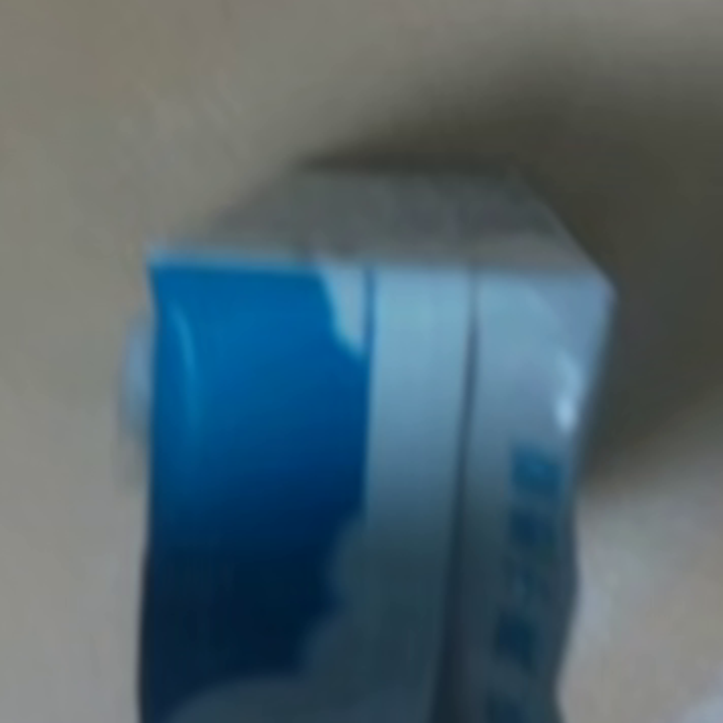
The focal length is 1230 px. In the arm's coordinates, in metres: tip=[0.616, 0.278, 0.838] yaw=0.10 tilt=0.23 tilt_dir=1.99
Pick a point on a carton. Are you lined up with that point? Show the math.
Carton: pixel (362, 506)
Going straight down, the gripper lands at: (284, 610)
Error right in the image ≈ 0.008 m
Error up in the image ≈ 0.015 m
Image right, in the arm's axes = (cos(yaw), sin(yaw)) = (cos(0.10), sin(0.10)) = (0.995, 0.100)
Image up, in the arm's axes = (-sin(yaw), cos(yaw)) = (-0.100, 0.995)
Move = error right × image right + error up × image up = 0.008 × (0.995, 0.100) + 0.015 × (-0.100, 0.995) = (0.006, 0.016) m
Goal = tip + move = (0.616, 0.278) + (0.006, 0.016) = (0.622, 0.294) m
Distance to move = √(0.006² + 0.016²) = 0.017 m
Lined up (within 0.02 m)? 0.017 < 0.02, so yes
